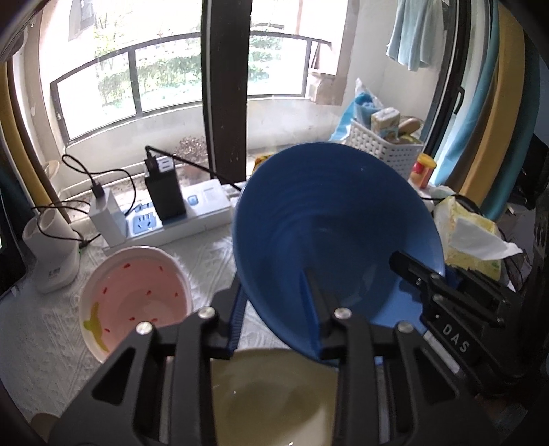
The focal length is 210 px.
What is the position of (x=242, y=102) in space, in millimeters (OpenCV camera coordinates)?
(-52, -205, 318)

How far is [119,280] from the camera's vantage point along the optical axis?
0.550 feet

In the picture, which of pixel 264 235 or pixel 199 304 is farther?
pixel 199 304

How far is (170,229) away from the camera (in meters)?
0.235

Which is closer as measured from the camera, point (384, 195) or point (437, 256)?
point (437, 256)

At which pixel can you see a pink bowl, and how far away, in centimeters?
[137, 298], 18.0 centimeters

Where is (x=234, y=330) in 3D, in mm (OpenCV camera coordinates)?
(-15, 44, 77)

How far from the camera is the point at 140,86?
361mm

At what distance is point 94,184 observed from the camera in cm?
17.2

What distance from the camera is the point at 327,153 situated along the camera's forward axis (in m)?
0.172

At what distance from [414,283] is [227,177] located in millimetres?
372

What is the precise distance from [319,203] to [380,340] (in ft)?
0.478

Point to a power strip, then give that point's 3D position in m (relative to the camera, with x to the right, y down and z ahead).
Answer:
(178, 220), at (-0.115, -0.002, 0.242)

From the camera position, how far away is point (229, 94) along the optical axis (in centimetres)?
30.1

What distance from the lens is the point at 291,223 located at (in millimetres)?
189

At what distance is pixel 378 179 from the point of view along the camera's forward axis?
0.582 ft

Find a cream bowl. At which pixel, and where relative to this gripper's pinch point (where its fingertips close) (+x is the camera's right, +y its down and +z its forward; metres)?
[275, 395], offset (0.002, 0.115, 0.006)

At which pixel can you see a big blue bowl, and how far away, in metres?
(329,223), 0.202 metres

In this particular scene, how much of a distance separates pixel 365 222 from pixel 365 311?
0.087 meters

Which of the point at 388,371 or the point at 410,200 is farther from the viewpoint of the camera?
the point at 410,200

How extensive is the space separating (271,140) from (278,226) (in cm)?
53.3
